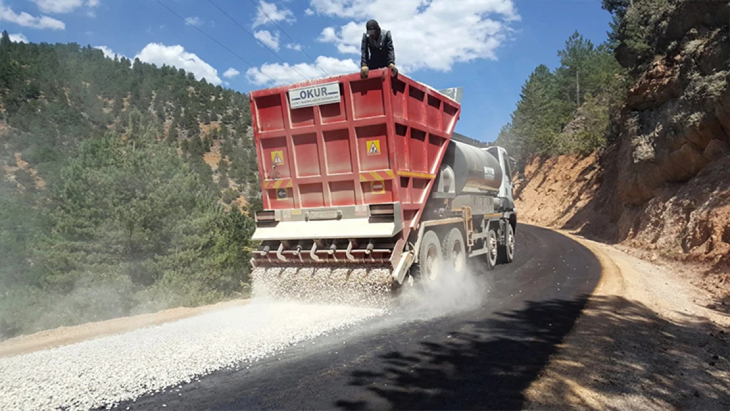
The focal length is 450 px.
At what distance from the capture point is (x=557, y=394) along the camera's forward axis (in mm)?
3600

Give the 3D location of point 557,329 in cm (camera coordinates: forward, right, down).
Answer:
(552, 234, 150)

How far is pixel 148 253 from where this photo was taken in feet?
60.1

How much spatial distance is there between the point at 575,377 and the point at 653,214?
14030mm

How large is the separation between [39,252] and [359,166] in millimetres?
16545

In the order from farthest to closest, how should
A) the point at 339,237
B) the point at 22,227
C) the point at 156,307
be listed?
1. the point at 22,227
2. the point at 156,307
3. the point at 339,237

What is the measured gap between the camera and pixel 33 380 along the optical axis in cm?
426

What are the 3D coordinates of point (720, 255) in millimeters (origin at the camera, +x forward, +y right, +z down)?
(9922, 7757, 1091)

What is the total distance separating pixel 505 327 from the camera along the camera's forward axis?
5.70 m

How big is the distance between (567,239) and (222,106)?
64.2m

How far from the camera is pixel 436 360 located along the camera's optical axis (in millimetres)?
4496

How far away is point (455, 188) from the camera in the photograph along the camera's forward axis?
9.34 m

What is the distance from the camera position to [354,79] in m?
7.04

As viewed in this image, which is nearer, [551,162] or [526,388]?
[526,388]

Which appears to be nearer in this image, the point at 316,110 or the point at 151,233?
the point at 316,110

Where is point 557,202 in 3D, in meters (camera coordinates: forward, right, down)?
(32.59, 13.79, -0.19)

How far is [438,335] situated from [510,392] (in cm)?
178

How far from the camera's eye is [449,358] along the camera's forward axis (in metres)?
4.55

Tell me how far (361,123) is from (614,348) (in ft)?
14.8

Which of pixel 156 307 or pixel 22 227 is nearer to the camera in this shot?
pixel 156 307

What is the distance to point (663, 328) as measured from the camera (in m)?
5.65

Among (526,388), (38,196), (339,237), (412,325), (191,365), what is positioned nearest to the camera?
(526,388)

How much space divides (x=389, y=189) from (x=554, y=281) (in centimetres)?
413
